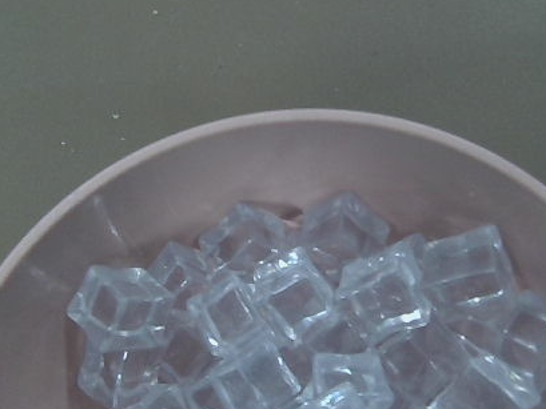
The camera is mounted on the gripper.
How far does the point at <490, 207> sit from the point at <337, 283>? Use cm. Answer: 5.5
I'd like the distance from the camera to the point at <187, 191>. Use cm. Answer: 19.1
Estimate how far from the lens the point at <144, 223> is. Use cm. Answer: 19.4
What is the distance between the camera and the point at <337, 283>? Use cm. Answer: 20.4
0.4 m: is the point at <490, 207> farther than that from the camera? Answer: no
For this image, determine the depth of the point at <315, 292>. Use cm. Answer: 20.1
